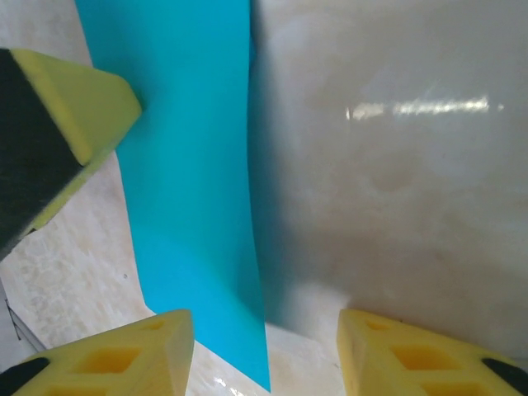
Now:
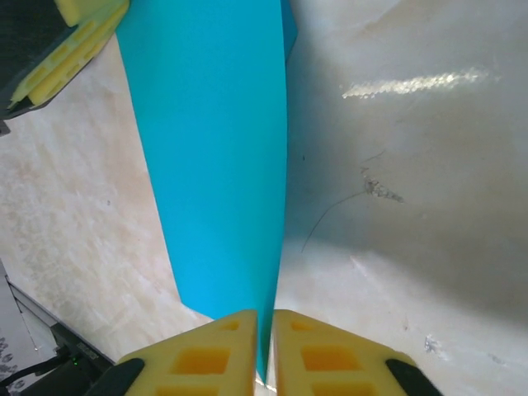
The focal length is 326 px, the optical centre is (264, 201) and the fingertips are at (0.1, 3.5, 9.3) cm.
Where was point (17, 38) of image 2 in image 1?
[29, 186]
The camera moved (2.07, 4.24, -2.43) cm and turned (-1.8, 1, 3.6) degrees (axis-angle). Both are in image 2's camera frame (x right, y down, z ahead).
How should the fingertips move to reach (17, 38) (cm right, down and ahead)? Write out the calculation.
Match in image 1: (29, 186)
Lens distortion: small
Corrected for the turn = (29, 186) rotated by (1.8, -1, -3.6) degrees = (19, 191)
Parallax in y = 191 - 38 = 153 px
Pixels from centre = 191 - 201 = -10 px
Depth = (focal length * move down - pixels from centre * move ahead) / parallax = (326 * 4.24 - (-10) * (-2.43)) / 153 = (1382.24 - 24.3) / 153 = 1357.94 / 153 = 8.9 cm
Right of the camera = (x - centre x) * depth / focal length = (17 - 264) * 8.9 / 326 = -6.7 cm
Down from the camera = (y - centre y) * depth / focal length = (38 - 201) * 8.9 / 326 = -4.5 cm
Offset = (right, down, depth) - fingertips = (-6.7, -4.5, 8.9) - (0.1, 3.5, 9.3) = (-6.8, -8.0, -0.4) cm
Is that point where the fingertips would close? no
